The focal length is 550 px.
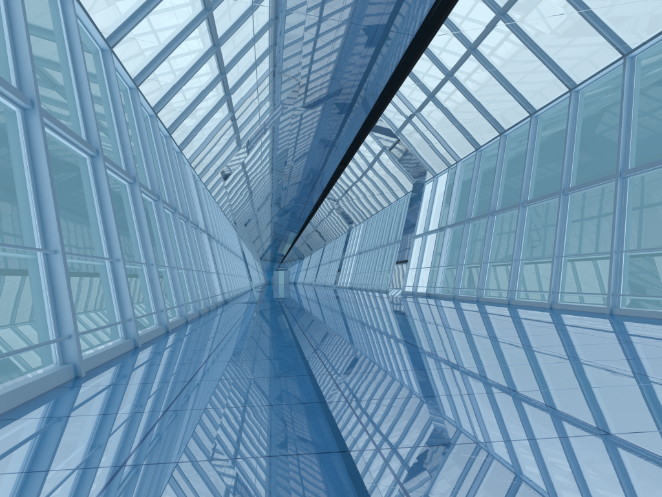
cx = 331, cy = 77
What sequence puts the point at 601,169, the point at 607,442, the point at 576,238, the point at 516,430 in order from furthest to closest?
the point at 601,169 > the point at 576,238 > the point at 516,430 > the point at 607,442

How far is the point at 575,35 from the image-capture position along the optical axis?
8.43 meters

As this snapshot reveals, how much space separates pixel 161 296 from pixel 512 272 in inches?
323

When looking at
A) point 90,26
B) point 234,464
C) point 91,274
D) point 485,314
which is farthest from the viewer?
point 91,274

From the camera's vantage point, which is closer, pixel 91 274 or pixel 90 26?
pixel 90 26

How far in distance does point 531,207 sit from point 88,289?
25306 mm

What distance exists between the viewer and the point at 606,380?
138 inches

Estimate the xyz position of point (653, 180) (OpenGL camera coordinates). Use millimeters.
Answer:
(21727, -6901, -36901)

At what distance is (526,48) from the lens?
849 cm

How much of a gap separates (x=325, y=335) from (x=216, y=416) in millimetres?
4200

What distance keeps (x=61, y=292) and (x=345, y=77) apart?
5.30 metres

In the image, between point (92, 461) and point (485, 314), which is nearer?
point (92, 461)

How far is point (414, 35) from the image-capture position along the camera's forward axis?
7059 mm

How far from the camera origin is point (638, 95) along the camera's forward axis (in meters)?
40.3

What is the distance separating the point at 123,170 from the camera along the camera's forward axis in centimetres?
804

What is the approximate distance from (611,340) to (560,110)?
1430 inches

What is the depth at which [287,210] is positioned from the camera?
1030 inches

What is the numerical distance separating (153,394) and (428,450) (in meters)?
2.06

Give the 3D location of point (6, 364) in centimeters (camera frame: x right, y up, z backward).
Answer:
(-1365, -1202, -2301)

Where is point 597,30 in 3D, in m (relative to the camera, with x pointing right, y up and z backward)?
(4.11, 0.73, -8.44)

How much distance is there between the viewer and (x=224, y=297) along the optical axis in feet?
63.0

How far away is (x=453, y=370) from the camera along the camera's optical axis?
4.02 meters

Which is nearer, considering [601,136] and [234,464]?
[234,464]
